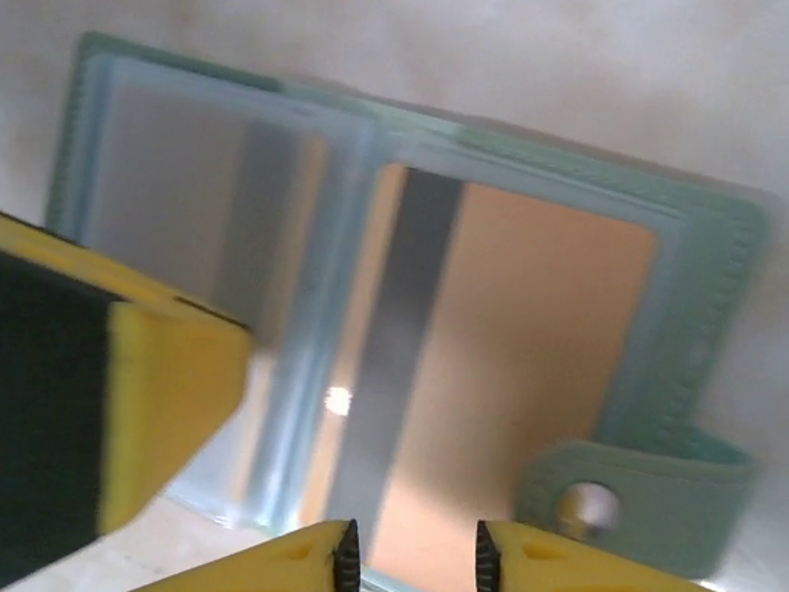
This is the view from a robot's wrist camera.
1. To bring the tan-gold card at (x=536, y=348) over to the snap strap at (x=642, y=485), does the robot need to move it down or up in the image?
Down.
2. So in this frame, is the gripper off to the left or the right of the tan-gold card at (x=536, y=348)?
Left.
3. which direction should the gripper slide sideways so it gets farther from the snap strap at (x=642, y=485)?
Left.
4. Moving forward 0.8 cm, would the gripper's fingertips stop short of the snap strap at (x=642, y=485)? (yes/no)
Yes.
